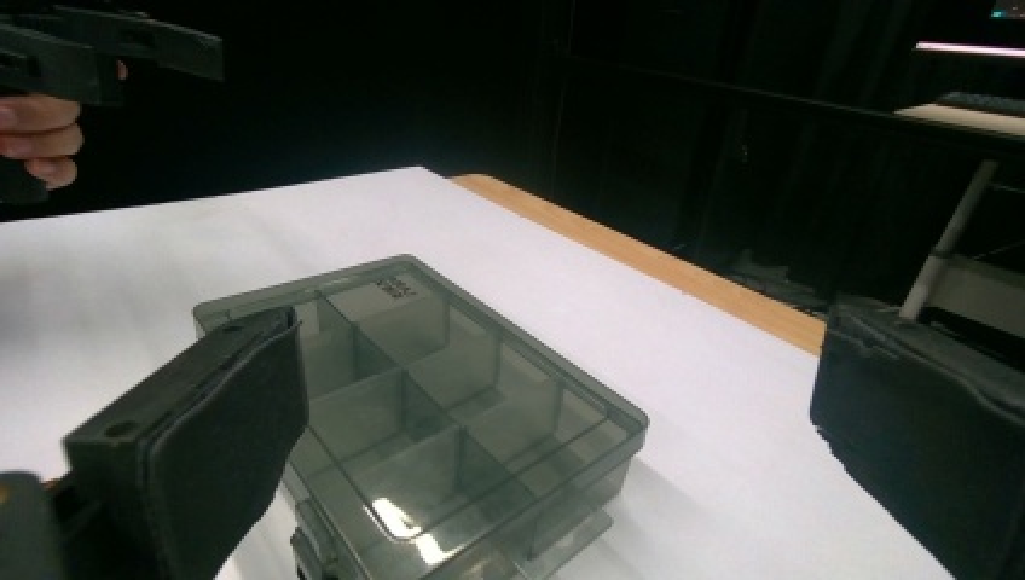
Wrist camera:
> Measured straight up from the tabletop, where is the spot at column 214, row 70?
5.9 inches
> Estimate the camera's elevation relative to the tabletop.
7.9 inches
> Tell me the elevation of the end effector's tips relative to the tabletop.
5.6 inches
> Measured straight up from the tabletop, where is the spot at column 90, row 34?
6.5 inches
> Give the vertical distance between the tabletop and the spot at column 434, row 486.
1.6 inches
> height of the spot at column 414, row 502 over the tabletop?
1.6 inches
